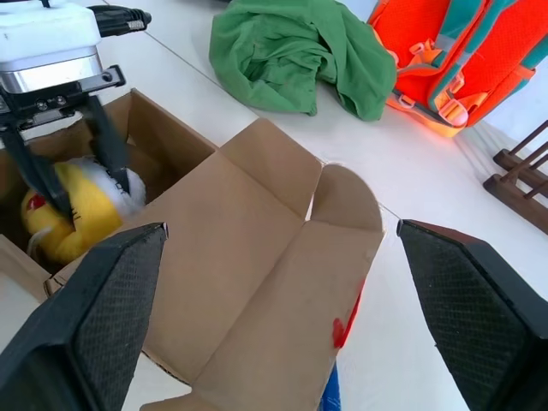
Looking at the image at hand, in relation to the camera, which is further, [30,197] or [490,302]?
[30,197]

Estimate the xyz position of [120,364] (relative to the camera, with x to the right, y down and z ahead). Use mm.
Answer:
(-31, 33, 69)

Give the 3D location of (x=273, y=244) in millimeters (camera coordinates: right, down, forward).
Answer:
(3, 29, 246)

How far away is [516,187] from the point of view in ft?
1.58

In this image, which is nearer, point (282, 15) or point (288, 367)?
point (288, 367)

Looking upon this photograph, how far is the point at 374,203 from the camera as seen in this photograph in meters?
0.25

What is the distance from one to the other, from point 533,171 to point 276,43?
1.455ft

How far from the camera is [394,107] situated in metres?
0.56

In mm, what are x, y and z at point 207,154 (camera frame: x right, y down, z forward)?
(-51, -41, 275)

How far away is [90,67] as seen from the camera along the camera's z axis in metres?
0.18

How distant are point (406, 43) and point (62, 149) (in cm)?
51.6

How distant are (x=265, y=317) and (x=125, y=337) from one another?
0.458 feet

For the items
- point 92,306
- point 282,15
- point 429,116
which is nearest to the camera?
point 92,306

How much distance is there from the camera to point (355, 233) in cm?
25.6

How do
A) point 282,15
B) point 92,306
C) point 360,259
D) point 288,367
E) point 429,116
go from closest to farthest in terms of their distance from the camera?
point 92,306
point 288,367
point 360,259
point 282,15
point 429,116

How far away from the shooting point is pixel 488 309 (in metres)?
0.06

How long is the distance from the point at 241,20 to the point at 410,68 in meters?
0.28

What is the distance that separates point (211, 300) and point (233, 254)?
3.6 centimetres

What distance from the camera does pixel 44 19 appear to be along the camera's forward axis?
0.468 ft

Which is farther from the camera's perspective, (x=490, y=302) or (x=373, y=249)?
(x=373, y=249)

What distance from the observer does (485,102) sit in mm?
528

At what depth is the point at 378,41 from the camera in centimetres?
48.7

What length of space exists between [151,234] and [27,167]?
15.3cm
